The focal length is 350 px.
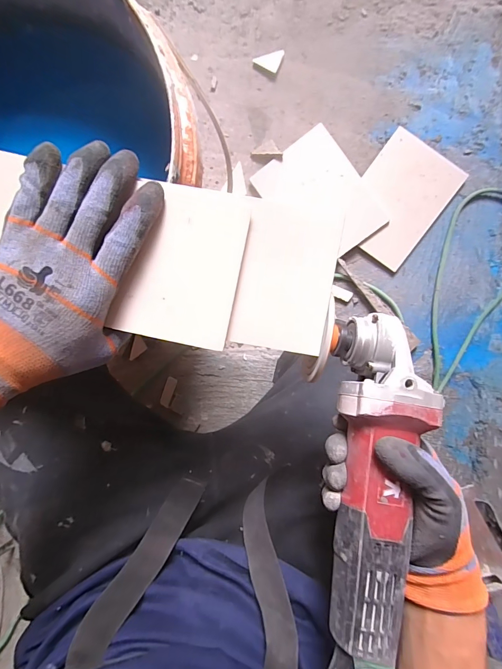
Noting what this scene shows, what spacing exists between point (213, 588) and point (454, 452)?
510mm

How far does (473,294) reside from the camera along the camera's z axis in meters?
0.603

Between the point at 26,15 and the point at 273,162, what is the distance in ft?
1.182

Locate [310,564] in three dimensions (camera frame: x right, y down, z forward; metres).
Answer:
(0.059, 0.228, 0.350)

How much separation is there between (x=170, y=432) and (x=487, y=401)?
54.5 cm

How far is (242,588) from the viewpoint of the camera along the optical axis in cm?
33.5

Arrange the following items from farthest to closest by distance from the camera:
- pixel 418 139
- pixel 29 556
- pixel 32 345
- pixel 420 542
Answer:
pixel 418 139 > pixel 29 556 > pixel 420 542 > pixel 32 345

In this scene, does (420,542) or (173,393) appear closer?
(420,542)

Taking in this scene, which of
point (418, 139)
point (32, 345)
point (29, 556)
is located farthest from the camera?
point (418, 139)

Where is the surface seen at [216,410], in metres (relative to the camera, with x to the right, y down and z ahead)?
(-0.063, 0.139, 0.644)

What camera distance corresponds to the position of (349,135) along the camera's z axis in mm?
589

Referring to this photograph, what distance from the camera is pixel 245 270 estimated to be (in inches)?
10.33

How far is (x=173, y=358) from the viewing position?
630mm

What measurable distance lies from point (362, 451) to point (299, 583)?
0.571ft

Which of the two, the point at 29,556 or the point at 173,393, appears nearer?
the point at 29,556

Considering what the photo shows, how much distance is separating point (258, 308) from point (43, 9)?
0.340 meters

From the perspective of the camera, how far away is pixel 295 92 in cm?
58.2

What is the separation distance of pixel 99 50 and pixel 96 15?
0.171ft

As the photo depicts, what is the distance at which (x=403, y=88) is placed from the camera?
581 mm

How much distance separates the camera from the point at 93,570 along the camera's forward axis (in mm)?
353

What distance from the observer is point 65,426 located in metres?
0.387

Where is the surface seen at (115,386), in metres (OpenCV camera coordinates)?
(-0.168, 0.065, 0.440)

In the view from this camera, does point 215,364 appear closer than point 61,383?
No
